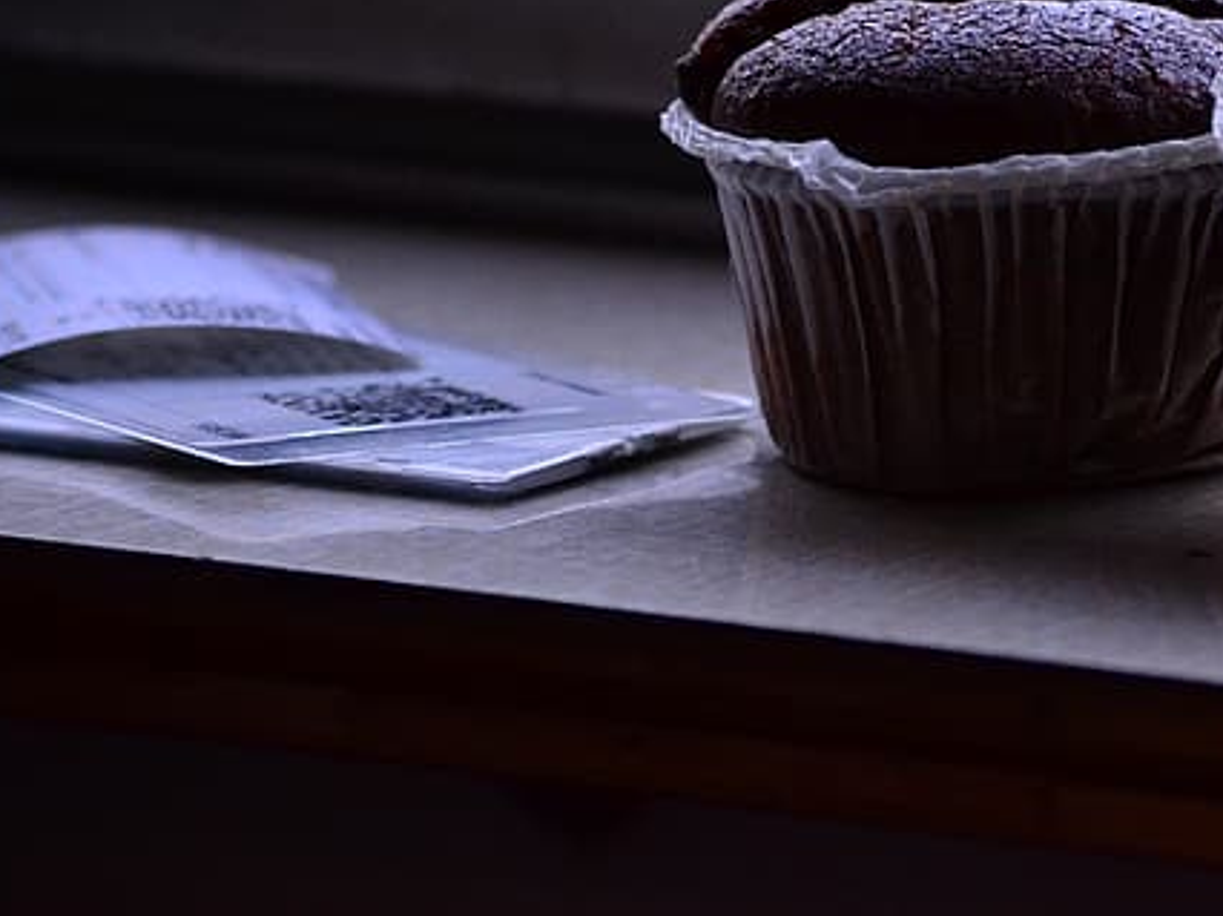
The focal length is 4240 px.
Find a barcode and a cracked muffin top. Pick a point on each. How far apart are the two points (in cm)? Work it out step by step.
Barcode: at (391, 403), depth ≈ 45.7 cm
Cracked muffin top: at (997, 44), depth ≈ 42.0 cm
Offset in the image plane ≈ 7.5 cm
Depth offset = 45.7 - 42.0 = 3.7 cm
Straight-line distance = √(offset in the image plane² + depth offset²) = √(7.5² + 3.7²) = 8.4 cm
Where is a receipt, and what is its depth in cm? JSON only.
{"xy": [116, 294], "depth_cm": 48.1}
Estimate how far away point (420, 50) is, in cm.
57.2
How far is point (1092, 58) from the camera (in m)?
0.42
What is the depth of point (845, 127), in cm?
42.0
